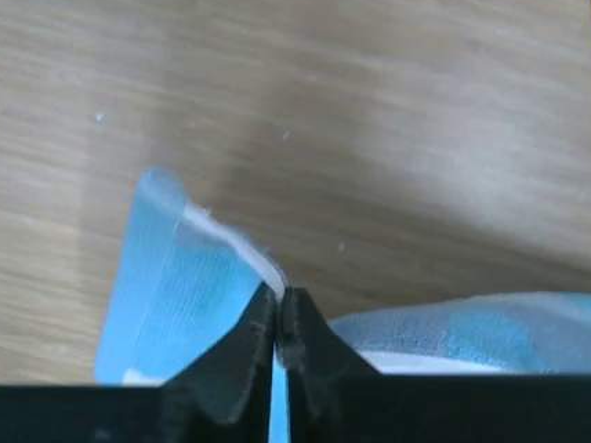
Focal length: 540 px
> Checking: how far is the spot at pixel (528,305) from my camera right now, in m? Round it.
About 0.25 meters.
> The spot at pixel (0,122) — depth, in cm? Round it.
I'd say 24 centimeters.
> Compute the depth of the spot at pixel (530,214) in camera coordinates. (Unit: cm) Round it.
25 centimeters.
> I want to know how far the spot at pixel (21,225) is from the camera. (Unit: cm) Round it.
Depth: 26 centimeters.
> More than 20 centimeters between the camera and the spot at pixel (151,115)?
yes
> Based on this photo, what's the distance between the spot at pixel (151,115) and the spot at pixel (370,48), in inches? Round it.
approx 4 inches
